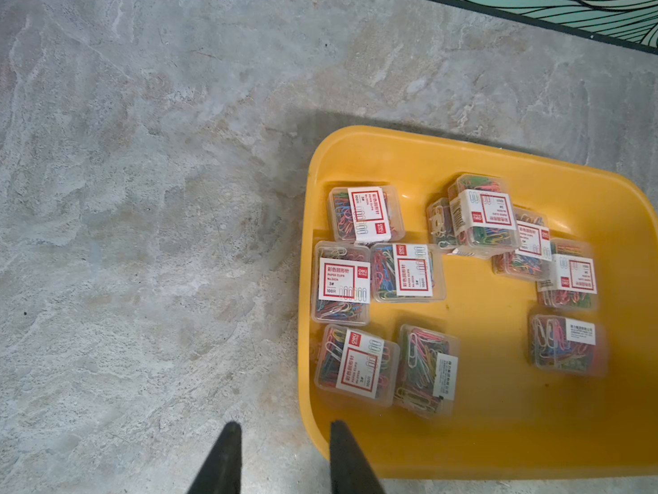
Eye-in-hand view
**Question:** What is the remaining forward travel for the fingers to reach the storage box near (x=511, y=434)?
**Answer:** 12.3 cm

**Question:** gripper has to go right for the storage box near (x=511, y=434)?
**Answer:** Yep

